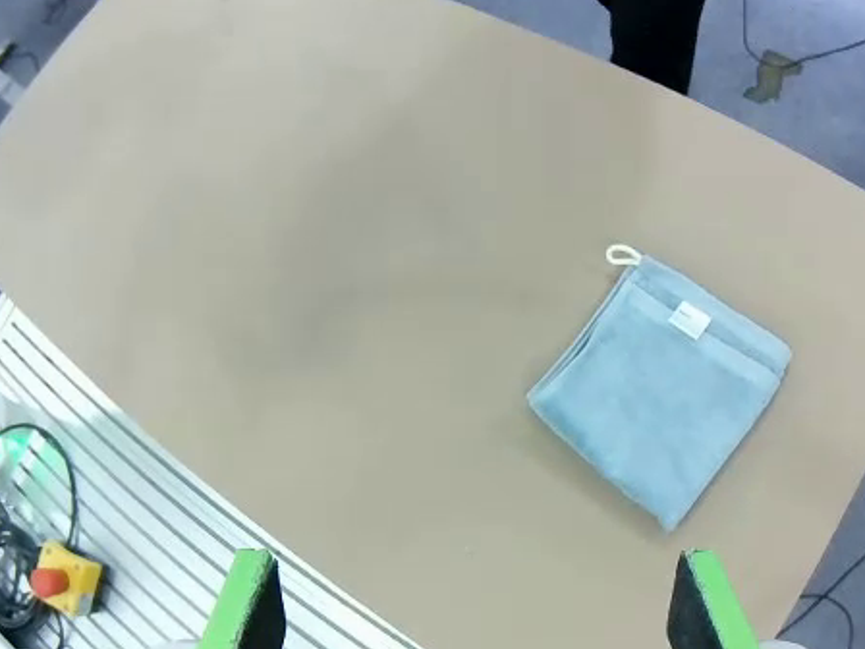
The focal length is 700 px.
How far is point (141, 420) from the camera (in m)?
0.677
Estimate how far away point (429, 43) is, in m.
0.747
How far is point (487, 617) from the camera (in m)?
0.580
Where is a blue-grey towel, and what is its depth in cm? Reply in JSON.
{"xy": [659, 389], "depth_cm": 58.7}
